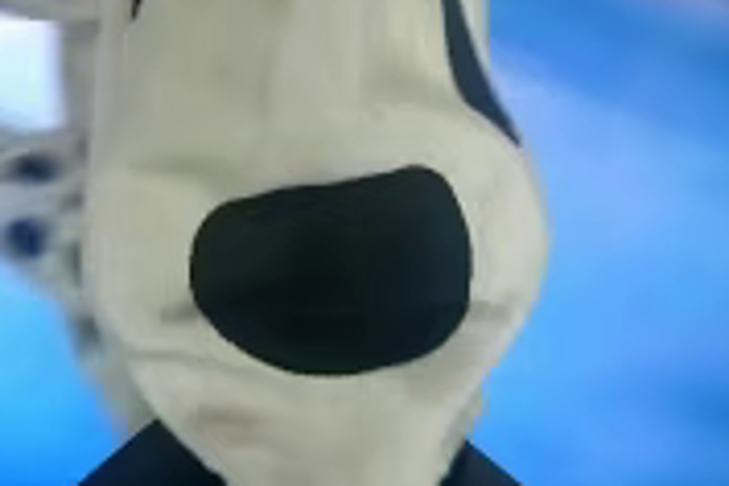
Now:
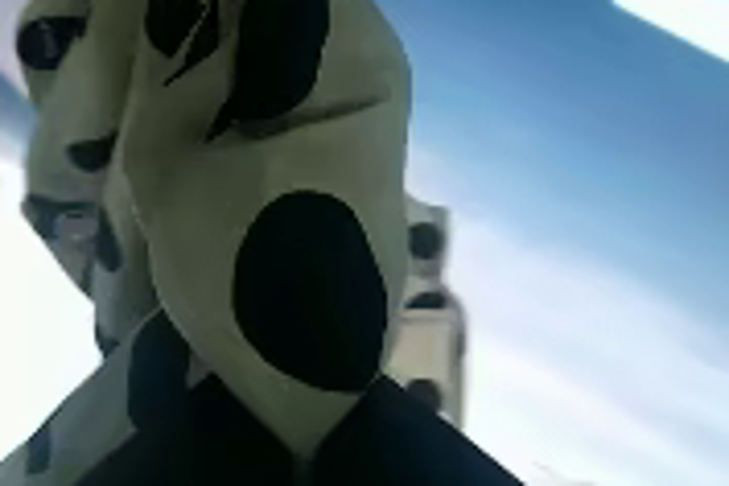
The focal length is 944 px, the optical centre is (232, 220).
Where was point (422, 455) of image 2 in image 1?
on the gripper
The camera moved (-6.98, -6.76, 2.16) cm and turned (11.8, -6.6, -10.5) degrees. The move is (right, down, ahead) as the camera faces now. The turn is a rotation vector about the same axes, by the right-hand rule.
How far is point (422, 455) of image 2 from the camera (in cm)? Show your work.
Match in image 1: it moves with the camera, so can't triangulate
Estimated depth ~ 11.3 cm
